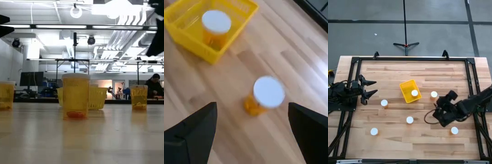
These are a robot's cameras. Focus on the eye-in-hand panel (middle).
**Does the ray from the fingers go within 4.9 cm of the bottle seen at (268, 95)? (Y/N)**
Y

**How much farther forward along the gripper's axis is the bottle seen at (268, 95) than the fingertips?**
78 mm

